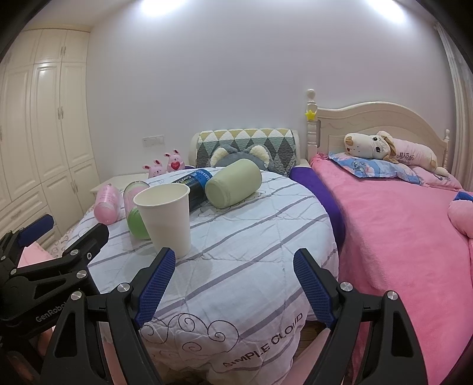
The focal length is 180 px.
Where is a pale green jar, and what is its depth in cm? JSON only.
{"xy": [233, 182], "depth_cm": 33.0}
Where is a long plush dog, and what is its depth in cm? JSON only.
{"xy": [384, 148], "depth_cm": 84.6}
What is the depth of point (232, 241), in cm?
25.0
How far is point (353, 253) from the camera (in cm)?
49.7
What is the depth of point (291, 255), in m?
0.22
